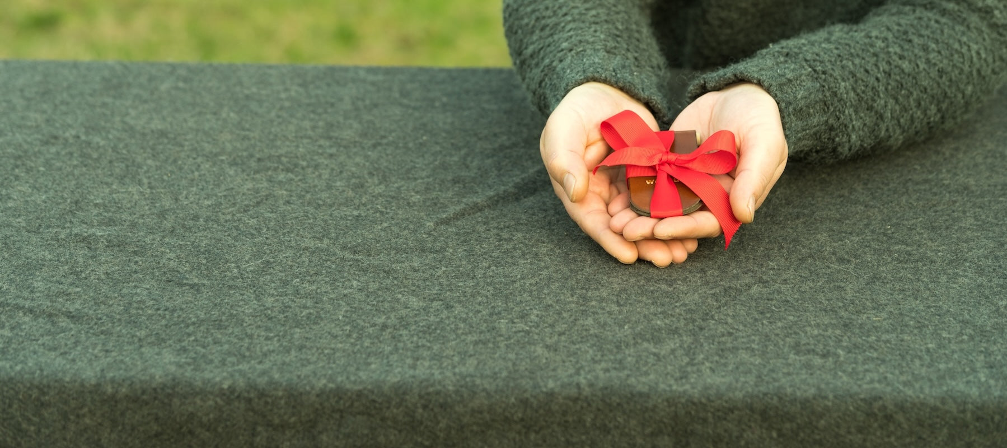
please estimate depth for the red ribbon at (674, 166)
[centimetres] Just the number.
73.9
